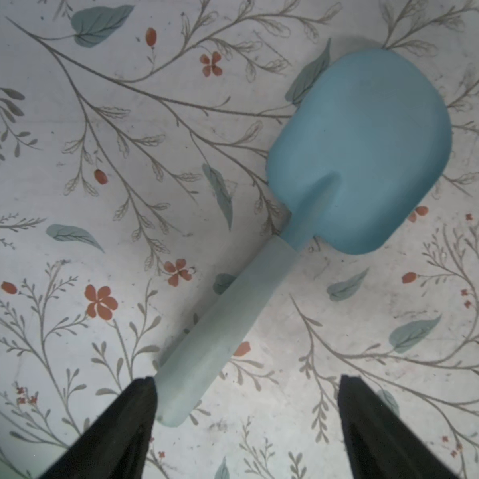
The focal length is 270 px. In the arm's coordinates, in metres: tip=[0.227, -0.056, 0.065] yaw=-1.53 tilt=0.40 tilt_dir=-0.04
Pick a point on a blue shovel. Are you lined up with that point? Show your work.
Blue shovel: pixel (359, 152)
Spot straight below the gripper: (240, 344)
Offset right in the picture ≈ 0.060 m
Offset up in the picture ≈ 0.088 m
Picture right, in the arm's axes = (cos(yaw), sin(yaw)) = (cos(-1.53), sin(-1.53)) = (0.041, -0.999)
Picture up, in the arm's axes = (-sin(yaw), cos(yaw)) = (0.999, 0.041)
Move = offset right · picture right + offset up · picture up = 0.060 · (0.041, -0.999) + 0.088 · (0.999, 0.041) = (0.090, -0.056) m
New position = tip + move = (0.227, -0.056) + (0.090, -0.056) = (0.317, -0.112) m
Length of the move = √(0.090² + (-0.056)²) = 0.106 m
Lined up (within 0.02 m)? 0.106 ≥ 0.02, so no
